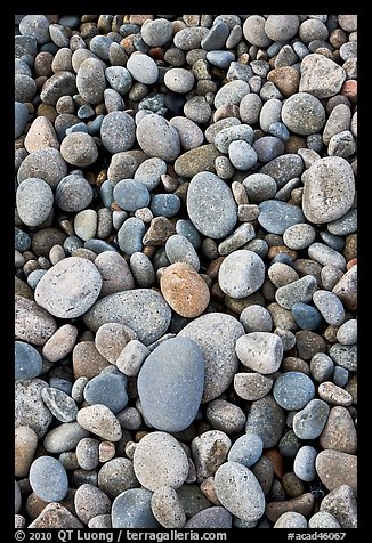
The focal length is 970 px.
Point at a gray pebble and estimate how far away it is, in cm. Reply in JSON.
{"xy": [132, 313], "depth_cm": 154.0}
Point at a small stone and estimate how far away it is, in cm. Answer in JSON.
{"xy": [160, 461], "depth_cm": 139.6}
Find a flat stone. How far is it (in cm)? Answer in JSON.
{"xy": [216, 349], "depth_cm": 148.7}
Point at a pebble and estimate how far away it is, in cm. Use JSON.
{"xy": [171, 385], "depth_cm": 143.6}
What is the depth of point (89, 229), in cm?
164.6
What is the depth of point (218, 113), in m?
1.736
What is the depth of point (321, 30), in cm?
180.7
